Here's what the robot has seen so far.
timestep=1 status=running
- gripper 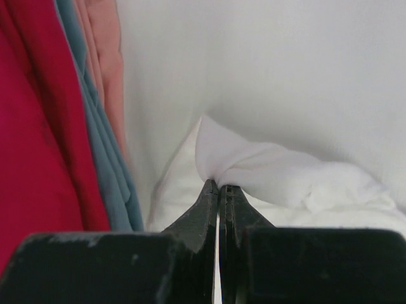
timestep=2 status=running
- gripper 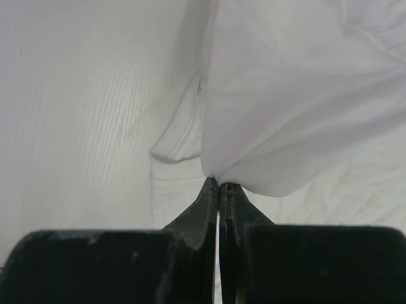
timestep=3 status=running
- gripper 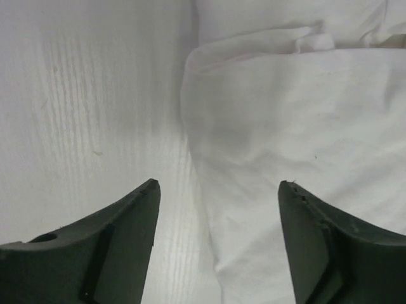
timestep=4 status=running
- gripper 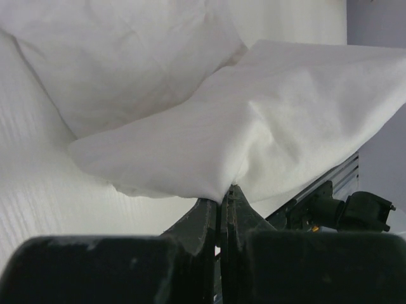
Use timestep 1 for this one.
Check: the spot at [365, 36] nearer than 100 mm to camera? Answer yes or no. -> No.
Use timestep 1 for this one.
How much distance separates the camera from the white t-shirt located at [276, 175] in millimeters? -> 174
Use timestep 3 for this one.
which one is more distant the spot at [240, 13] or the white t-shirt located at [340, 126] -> white t-shirt located at [340, 126]
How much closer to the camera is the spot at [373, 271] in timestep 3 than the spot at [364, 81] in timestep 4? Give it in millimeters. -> 114
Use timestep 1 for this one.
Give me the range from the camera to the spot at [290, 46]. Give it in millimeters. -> 219
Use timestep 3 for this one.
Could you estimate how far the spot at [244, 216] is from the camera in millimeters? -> 215
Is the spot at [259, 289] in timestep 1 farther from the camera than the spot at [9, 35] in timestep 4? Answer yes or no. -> No.
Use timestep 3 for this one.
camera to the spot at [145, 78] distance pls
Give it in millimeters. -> 163
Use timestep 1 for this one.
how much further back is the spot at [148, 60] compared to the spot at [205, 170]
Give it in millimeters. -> 61
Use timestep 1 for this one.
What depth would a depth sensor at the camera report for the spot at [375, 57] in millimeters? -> 217
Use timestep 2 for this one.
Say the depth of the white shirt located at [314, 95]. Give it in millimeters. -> 220
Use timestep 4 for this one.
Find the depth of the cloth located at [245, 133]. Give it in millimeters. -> 139
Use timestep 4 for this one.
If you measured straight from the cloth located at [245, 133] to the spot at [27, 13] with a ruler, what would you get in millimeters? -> 203
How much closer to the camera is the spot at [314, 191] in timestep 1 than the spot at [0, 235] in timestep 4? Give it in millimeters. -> 30
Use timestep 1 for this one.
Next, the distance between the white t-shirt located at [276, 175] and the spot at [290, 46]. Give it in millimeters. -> 114
